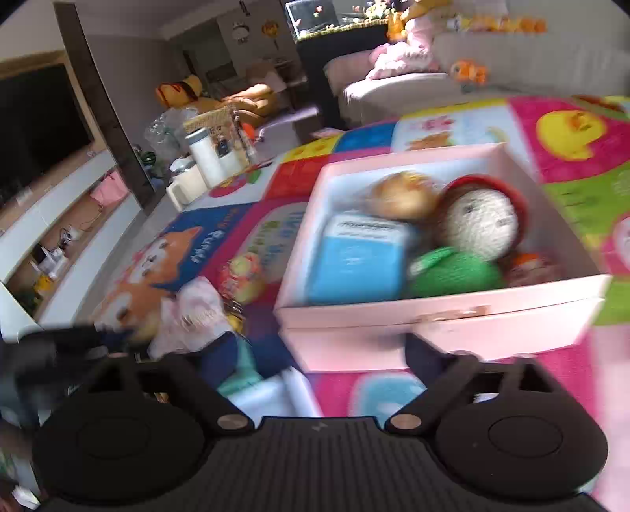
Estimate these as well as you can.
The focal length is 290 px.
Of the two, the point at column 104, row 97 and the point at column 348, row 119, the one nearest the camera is the point at column 348, row 119.
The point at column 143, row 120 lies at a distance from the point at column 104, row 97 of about 0.86 m.
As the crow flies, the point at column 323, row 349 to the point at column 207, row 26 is 6.09 m.
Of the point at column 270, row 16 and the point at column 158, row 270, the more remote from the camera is the point at column 270, row 16.
